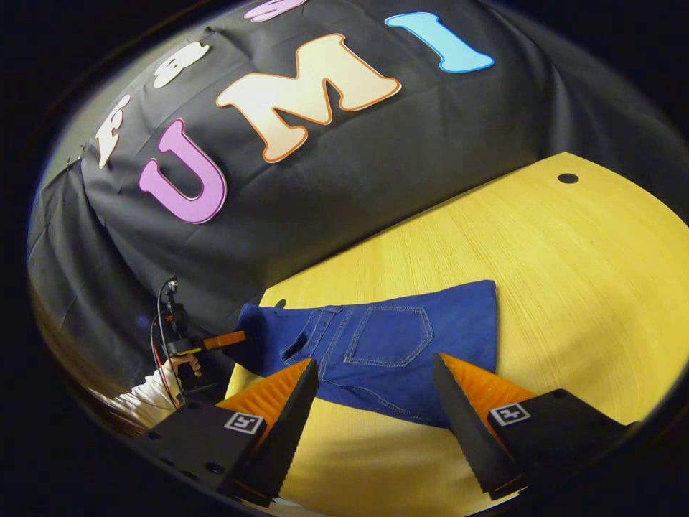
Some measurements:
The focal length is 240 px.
<question>Which is farther from the spot the photo was taken from, the point at (329, 278) or the point at (402, 187)?
A. the point at (329, 278) B. the point at (402, 187)</question>
<answer>A</answer>
<question>Between the point at (276, 215) and the point at (373, 164), which is at greater depth?
A. the point at (373, 164) B. the point at (276, 215)</question>
<answer>B</answer>
<question>Distance of the point at (259, 144) from the lens?
A. 23.9 cm B. 46.9 cm</question>
<answer>B</answer>
<question>Distance of the point at (532, 161) from the lens?
A. 18.9 cm B. 90.8 cm C. 41.4 cm</question>
<answer>C</answer>
<question>Camera-to-point at (501, 110) range?
A. 35.0 cm B. 20.6 cm</question>
<answer>A</answer>
